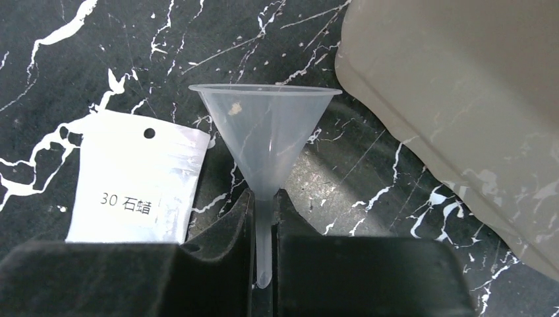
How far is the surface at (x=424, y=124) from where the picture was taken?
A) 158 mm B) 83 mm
A
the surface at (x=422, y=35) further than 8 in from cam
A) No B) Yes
A
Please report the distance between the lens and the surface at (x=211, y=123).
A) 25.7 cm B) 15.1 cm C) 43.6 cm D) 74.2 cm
B
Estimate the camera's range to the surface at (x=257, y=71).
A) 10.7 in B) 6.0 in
B
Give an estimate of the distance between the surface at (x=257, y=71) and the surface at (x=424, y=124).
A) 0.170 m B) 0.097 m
B
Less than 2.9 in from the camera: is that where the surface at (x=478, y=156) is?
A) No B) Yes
A
